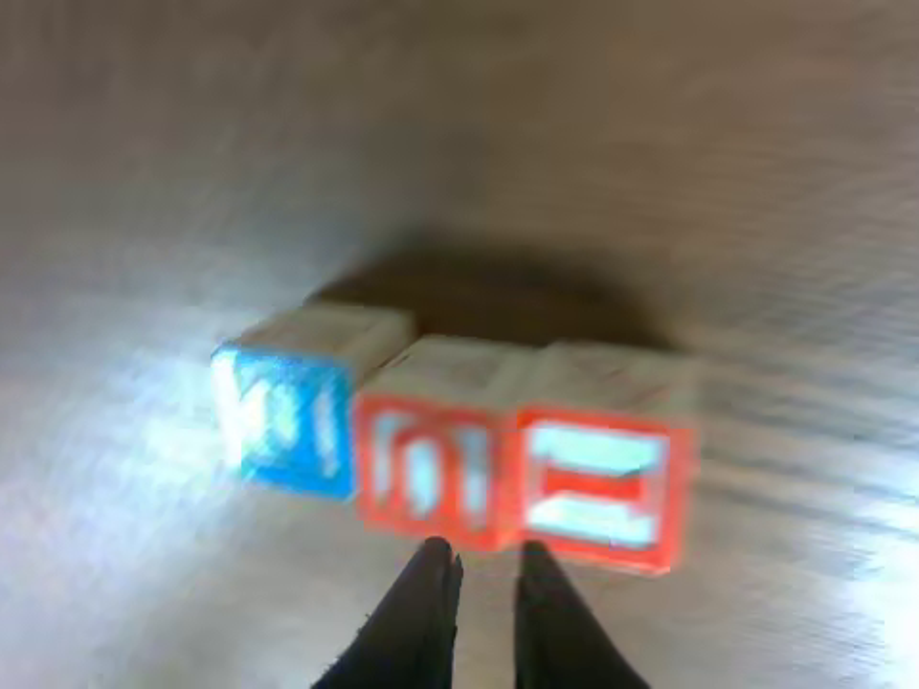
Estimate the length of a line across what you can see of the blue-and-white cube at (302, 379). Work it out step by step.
True size ≈ 4.1 cm
Edges: (270, 481), (327, 304)
Size in pixels = √((327 − 270)² + (481 − 304)²) = 186 px
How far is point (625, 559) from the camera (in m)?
0.109
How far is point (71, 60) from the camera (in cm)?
14.5
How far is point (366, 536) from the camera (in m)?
0.168
